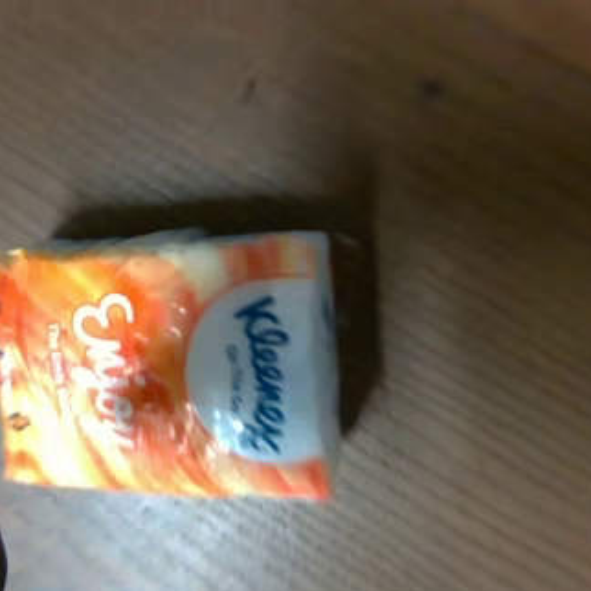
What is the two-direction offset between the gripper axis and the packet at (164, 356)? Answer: 2.3 centimeters left, 2.0 centimeters up.
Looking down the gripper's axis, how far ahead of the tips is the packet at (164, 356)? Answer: 2.7 centimeters.
